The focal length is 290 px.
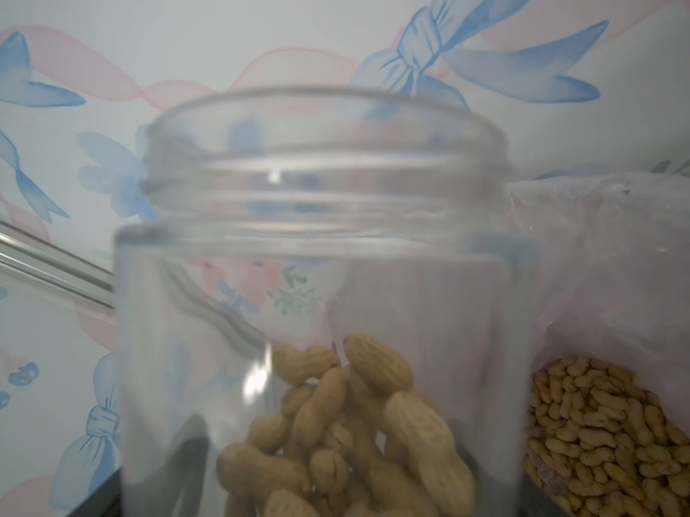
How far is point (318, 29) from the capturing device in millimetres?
197

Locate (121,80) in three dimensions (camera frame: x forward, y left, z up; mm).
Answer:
(208, 171, 128)

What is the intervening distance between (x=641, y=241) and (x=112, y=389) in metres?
0.47

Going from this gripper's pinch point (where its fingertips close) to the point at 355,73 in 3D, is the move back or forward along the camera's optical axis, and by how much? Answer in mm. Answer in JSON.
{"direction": "forward", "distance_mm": 124}

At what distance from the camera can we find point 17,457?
23.3 centimetres

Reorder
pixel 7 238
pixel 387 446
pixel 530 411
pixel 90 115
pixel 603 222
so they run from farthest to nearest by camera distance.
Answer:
pixel 530 411 > pixel 7 238 > pixel 90 115 > pixel 603 222 > pixel 387 446

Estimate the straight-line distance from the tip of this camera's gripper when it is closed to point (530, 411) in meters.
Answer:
0.39

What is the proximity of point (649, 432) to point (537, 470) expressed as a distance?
0.364 feet

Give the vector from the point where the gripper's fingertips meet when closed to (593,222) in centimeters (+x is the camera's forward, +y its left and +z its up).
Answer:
(8.1, -14.5, 7.1)

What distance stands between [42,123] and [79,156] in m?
0.03

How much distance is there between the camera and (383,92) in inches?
8.97

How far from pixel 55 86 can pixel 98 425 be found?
0.31m

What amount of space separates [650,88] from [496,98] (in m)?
0.11

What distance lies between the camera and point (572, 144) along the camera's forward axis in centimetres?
26.1

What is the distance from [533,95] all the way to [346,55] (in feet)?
0.47

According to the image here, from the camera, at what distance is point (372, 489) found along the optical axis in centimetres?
6.6

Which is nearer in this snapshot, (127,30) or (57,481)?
(127,30)

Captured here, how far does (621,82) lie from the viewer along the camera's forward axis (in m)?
0.23

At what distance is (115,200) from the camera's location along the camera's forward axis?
277 millimetres

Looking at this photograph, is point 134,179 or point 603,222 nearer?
point 603,222

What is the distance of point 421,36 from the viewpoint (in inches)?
8.03

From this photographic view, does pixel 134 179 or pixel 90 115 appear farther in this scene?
pixel 134 179

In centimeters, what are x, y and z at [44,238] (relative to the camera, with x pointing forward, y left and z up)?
(30.4, 35.0, 2.2)

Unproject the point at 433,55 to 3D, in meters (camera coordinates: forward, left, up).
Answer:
(0.212, -0.061, 0.133)

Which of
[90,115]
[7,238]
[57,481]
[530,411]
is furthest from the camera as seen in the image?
[530,411]

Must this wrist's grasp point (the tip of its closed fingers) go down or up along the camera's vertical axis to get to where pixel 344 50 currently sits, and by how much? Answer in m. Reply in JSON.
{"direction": "up", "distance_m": 0.189}

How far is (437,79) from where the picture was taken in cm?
22.3
